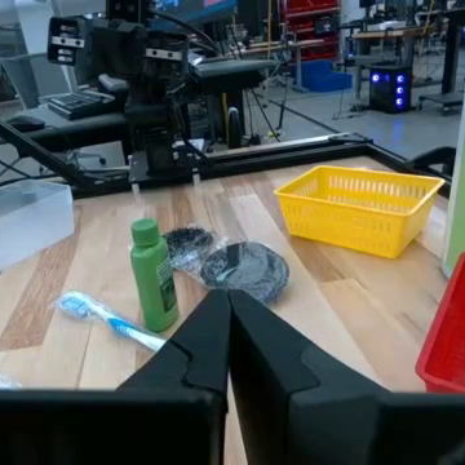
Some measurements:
If every pixel's y were replaced by height minus y, which side would the round cap @ (145, 226) land on, right or left?
left
After mirroring the image left-to-right, is the small green bottle @ (149, 256) on the right or left side?
right
